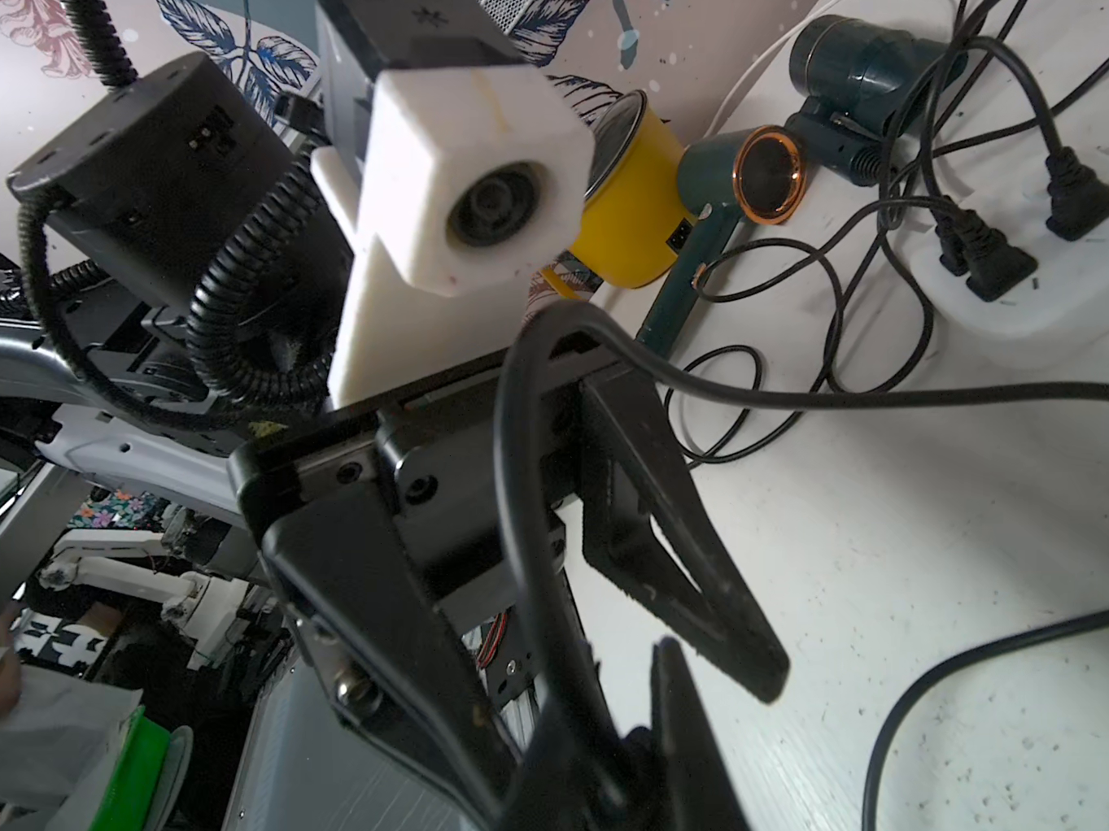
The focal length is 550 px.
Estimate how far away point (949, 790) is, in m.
0.214
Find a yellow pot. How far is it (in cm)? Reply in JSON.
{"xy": [639, 224], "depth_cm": 54.3}
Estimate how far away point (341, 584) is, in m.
0.103
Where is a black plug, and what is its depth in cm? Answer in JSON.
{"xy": [1084, 200], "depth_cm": 24.6}
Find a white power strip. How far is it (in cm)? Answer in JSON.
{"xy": [1106, 274], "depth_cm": 23.9}
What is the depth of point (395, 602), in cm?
10.3
